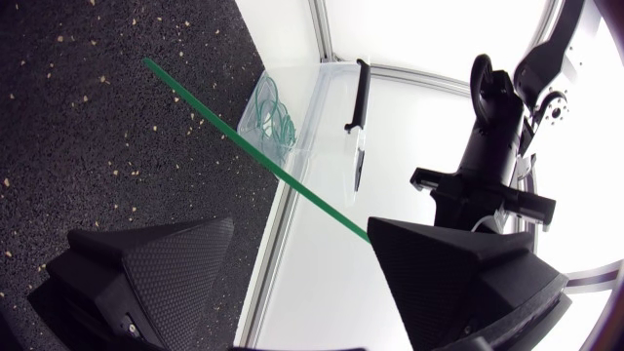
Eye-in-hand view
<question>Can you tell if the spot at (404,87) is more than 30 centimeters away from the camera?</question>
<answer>yes</answer>
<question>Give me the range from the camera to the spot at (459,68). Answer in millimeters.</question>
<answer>588 millimeters</answer>
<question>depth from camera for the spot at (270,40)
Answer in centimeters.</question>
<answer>37.4 centimeters</answer>
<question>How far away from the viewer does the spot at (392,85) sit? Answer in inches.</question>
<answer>28.6 inches</answer>
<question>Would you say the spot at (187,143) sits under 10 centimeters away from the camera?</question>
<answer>no</answer>
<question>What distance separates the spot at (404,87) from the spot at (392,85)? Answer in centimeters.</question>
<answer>4.5 centimeters</answer>
